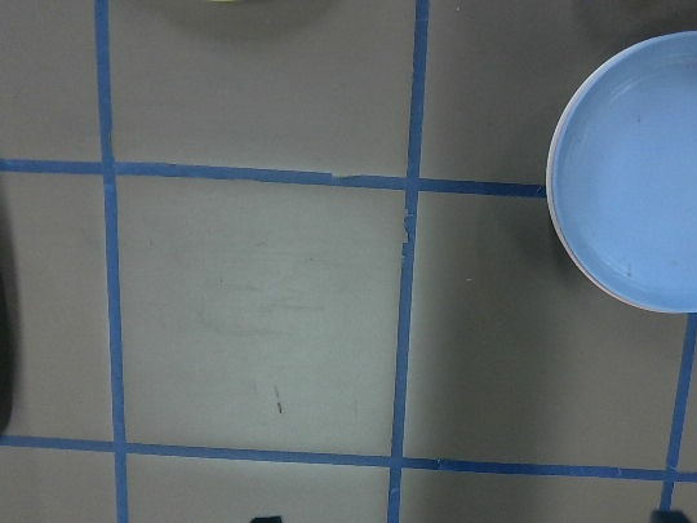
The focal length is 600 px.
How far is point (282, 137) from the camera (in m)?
0.475
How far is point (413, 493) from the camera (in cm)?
53.5
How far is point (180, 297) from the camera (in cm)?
50.0
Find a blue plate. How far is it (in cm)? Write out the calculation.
Location: (687, 160)
Endpoints: (686, 32), (686, 310)
Apparent span = 310 - 32 = 278 px
Actual span ~ 20.3 cm
Distance = focal length * actual span / apparent span = 600 * 20.3 / 278 = 43.8 cm
